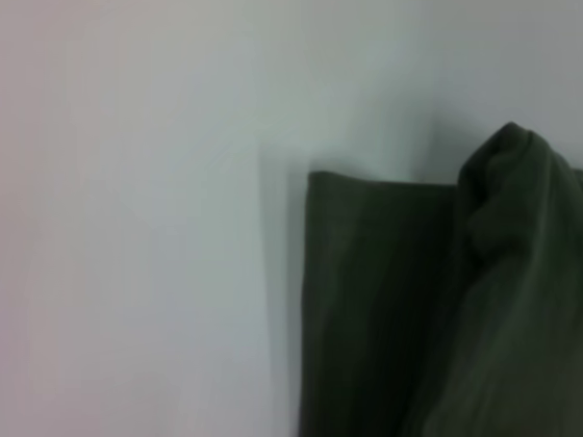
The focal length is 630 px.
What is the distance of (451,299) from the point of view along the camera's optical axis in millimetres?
202

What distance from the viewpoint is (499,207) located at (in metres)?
0.197

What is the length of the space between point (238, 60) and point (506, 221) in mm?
95

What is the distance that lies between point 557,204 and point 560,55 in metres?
0.080

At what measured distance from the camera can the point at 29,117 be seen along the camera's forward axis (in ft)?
0.548

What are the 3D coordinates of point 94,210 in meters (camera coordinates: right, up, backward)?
(-0.053, 0.002, -0.171)

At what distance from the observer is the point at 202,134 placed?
0.187 metres

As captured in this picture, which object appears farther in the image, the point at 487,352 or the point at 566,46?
the point at 566,46

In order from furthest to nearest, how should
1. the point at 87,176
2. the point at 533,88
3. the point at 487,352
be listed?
1. the point at 533,88
2. the point at 487,352
3. the point at 87,176

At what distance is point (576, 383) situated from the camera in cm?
22.8

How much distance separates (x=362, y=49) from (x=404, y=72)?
18 millimetres

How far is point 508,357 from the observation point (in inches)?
8.32

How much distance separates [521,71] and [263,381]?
0.503ft

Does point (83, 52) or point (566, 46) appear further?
point (566, 46)

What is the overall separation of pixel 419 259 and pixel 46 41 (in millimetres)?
128

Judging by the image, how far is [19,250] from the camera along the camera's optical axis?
0.162 metres

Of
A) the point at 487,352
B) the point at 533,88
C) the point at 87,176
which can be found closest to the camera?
the point at 87,176

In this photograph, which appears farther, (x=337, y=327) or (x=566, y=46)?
(x=566, y=46)

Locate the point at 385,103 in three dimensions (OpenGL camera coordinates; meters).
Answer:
(0.032, 0.039, -0.217)

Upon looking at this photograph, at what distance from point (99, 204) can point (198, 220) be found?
2.8 cm

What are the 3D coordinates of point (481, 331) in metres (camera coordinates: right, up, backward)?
(0.059, -0.035, -0.196)

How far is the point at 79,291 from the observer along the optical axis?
6.59 inches

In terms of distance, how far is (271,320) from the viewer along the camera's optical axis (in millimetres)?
190
